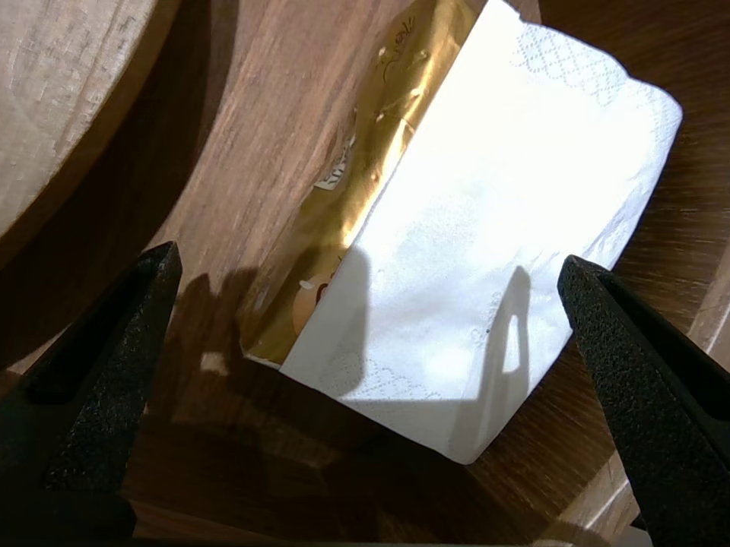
- what depth is the spot at pixel (699, 134) at
[a] 8.3cm
[b] 16.7cm
- b
- How far is the spot at pixel (505, 499) from where the picture was taken?
[a] 17.0cm
[b] 7.7cm
- a
- Based on this photo, what's the distance between the spot at pixel (212, 338) and the spot at pixel (20, 316)?
[a] 7.7cm
[b] 4.4cm
- a
- Which sits closer to the camera, the spot at pixel (283, 116) or the spot at pixel (465, 194), in this frame?
[a] the spot at pixel (283, 116)
[b] the spot at pixel (465, 194)
- b
- Work out whether the spot at pixel (511, 378) or the spot at pixel (212, 338) is the more distant one.
[a] the spot at pixel (511, 378)
[b] the spot at pixel (212, 338)
- b
- How far back from the lens is the spot at pixel (20, 316)?
[a] 41.1cm
[b] 87.9cm
[c] 19.2cm
- c
